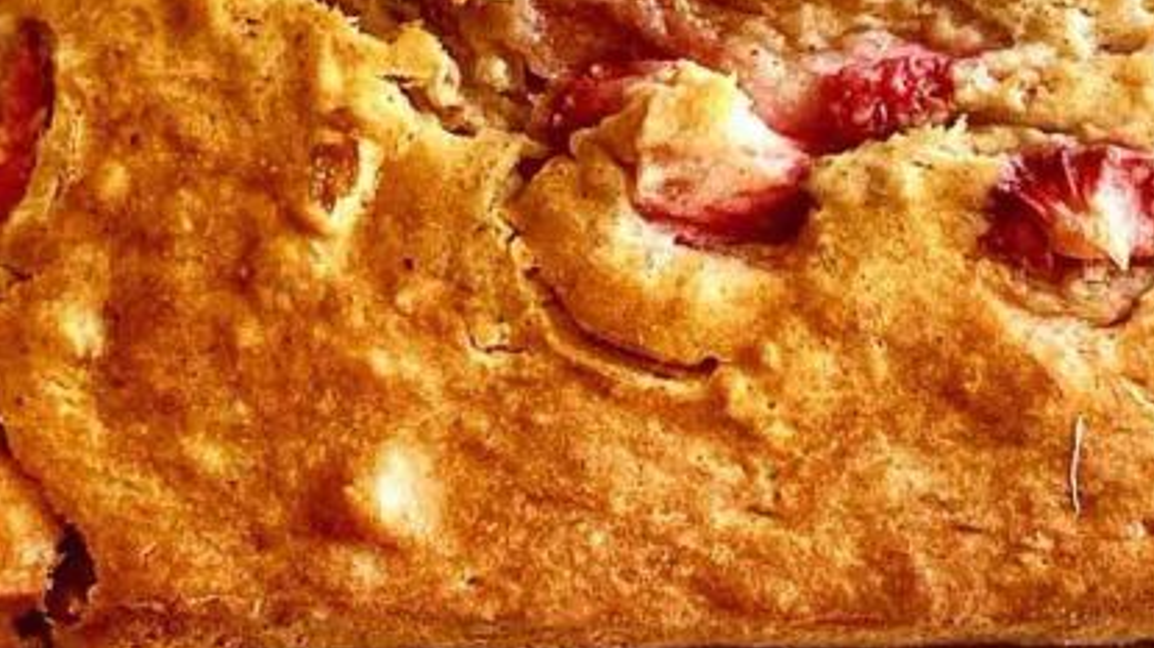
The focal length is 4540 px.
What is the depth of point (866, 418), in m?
0.352
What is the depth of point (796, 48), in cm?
36.4
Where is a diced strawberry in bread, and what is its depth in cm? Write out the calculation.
Location: (691, 148)
Endpoints: (563, 79), (805, 212)
Apparent size = √((805 − 563)² + (212 − 79)²) = 276 px
Physical size ≈ 2.2 cm
Distance from the camera = focal length × physical size ÷ apparent size = 4540 × 2.2 ÷ 276 = 36.2 cm
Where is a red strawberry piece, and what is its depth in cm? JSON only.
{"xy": [4, 140], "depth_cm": 36.9}
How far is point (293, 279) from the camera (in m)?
0.359
